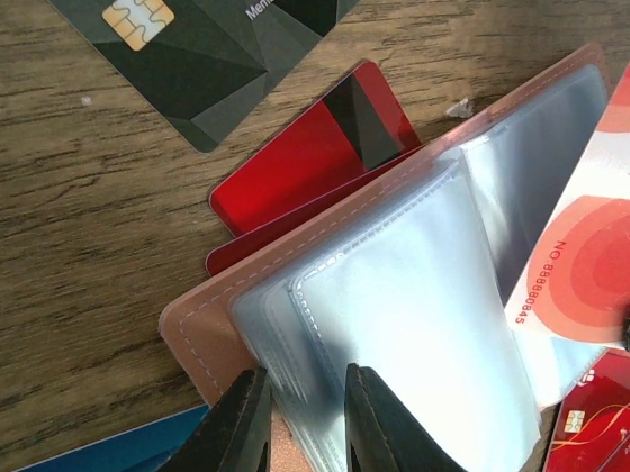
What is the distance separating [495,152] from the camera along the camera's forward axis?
12.1 cm

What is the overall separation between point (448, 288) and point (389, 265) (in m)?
0.02

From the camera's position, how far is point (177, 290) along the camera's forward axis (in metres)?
0.09

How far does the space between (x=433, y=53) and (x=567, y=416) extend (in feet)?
0.46

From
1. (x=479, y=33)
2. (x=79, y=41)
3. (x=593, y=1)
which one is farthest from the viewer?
(x=593, y=1)

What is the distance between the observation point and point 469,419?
122 mm

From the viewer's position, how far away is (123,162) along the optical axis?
0.274 feet

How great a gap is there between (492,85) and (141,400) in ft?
0.41

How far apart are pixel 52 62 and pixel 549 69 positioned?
13.3cm

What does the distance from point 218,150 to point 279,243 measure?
0.02 m

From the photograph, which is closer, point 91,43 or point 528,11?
point 91,43

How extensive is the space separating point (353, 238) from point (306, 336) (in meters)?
0.02

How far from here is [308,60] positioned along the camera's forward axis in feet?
0.33

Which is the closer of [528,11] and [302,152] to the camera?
[302,152]

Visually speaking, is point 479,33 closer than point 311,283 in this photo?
No

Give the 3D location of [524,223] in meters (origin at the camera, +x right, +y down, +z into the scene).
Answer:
(0.062, -0.004, 0.131)

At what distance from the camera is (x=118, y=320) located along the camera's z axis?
0.09 meters

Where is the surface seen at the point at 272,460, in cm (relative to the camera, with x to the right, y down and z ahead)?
(-1.0, 5.1, 10.0)

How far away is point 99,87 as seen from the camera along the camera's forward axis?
8.0 cm

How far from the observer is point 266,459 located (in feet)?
0.29

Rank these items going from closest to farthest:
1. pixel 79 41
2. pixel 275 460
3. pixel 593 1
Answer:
pixel 79 41 → pixel 275 460 → pixel 593 1

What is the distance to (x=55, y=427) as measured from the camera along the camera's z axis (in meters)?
0.08

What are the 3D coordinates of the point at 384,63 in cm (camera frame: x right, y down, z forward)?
(1.7, -4.3, 11.0)
